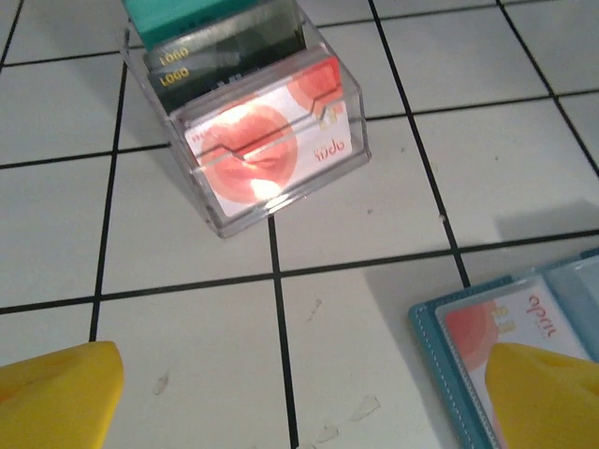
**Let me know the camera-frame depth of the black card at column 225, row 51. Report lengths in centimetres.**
Approximately 20.0cm.

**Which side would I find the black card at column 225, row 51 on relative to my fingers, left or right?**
Left.

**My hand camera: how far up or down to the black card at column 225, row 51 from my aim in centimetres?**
6.8cm up.

